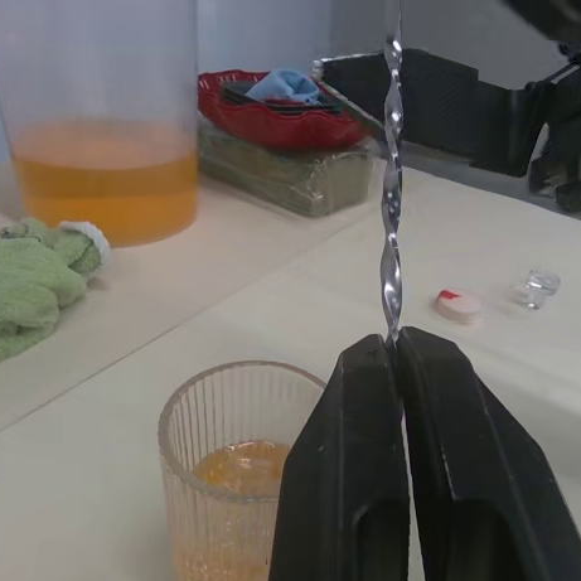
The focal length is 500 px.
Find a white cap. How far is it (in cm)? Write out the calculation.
Pixel: (458, 305)
Opposite edges: (436, 301), (480, 309)
Apparent size = √((480 − 436)² + (309 − 301)²) = 45 px
True size ≈ 3.7 cm
Depth = focal length × true size ÷ apparent size = 500 × 3.7 ÷ 45 = 41.1 cm
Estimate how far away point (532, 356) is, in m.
0.38
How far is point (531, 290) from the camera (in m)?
0.45
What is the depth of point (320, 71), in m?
0.13
